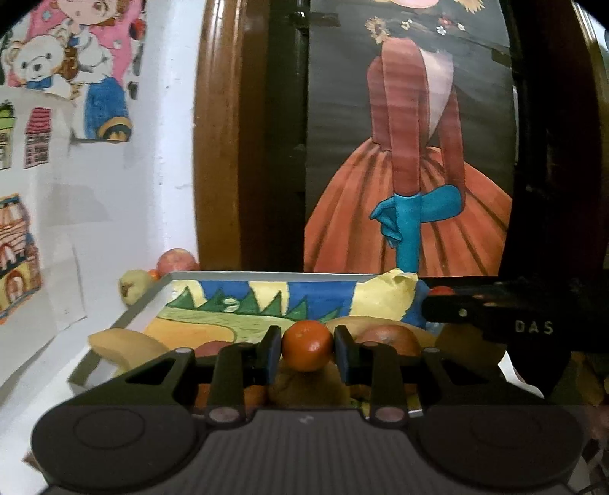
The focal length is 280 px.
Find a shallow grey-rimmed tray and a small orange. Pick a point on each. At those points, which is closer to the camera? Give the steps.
Shallow grey-rimmed tray: pixel (94, 370), depth ≈ 19.0 cm
Small orange: pixel (307, 341), depth ≈ 14.9 cm
Comparison: 14.9 < 19.0
Closer to the camera: small orange
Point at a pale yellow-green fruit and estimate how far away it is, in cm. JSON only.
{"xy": [134, 284], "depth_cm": 33.3}
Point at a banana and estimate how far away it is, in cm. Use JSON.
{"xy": [128, 349], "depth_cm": 17.6}
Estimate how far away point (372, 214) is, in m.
0.674
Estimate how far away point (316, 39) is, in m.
0.525
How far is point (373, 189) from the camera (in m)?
0.652
